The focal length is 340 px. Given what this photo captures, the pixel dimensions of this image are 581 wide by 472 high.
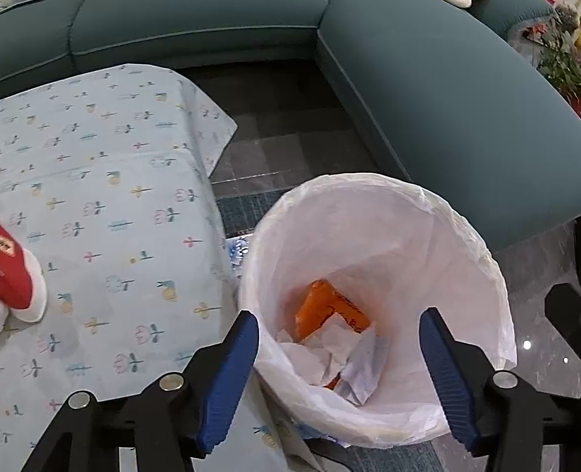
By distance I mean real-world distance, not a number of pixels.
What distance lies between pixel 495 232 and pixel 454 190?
0.101m

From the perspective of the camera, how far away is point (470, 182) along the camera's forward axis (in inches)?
19.53

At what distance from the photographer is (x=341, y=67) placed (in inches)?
28.65

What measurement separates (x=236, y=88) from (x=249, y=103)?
0.293 feet

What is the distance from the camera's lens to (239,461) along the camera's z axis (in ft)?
0.670

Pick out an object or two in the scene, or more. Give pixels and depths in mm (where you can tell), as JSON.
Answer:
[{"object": "tablecloth", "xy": [116, 177], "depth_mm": 311}, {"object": "orange wrapper", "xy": [322, 309], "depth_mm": 469}, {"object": "red-and-white wrapper", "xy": [0, 276]}, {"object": "trash bin", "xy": [479, 254], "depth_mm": 307}]

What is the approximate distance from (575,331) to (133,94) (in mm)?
475

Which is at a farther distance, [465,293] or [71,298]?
[465,293]

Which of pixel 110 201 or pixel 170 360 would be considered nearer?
pixel 170 360

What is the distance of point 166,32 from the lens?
2.269 ft

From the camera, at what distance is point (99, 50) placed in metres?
0.647

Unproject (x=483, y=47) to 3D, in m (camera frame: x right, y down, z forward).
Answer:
(0.538, -0.547, 0.745)

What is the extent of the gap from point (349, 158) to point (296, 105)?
26.9 cm

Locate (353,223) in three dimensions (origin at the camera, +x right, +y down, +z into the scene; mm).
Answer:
(69, -14, 370)

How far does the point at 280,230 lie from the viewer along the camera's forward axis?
29.7 centimetres

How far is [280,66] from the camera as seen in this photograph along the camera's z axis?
1170 millimetres

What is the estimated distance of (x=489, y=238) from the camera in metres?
0.491

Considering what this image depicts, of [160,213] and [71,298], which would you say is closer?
[71,298]
